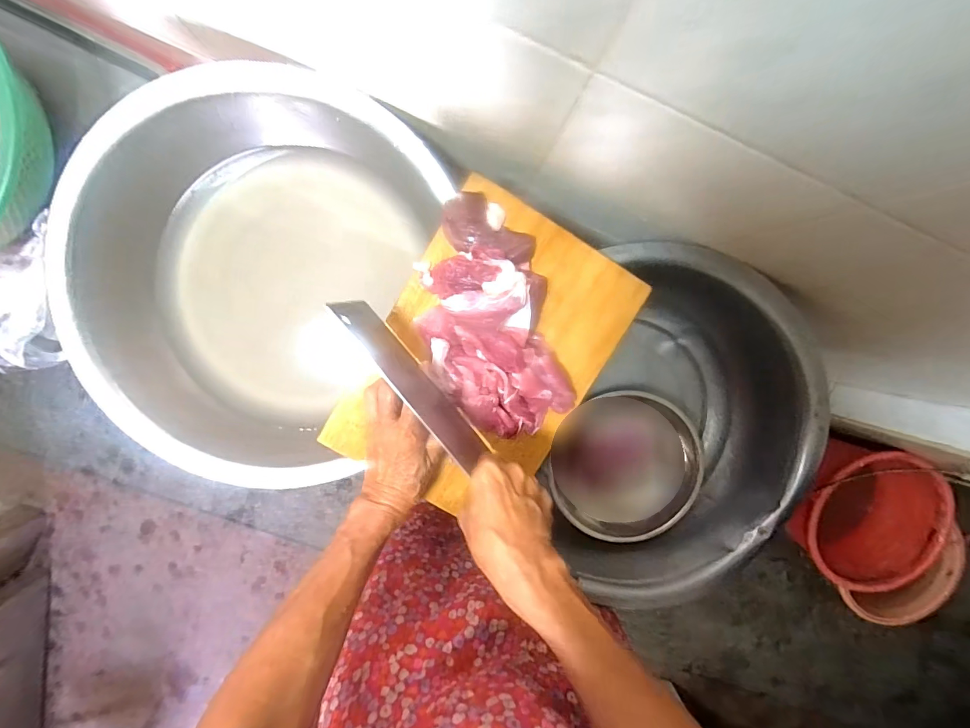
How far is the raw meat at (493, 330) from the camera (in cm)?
44.0
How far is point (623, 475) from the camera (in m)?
0.561
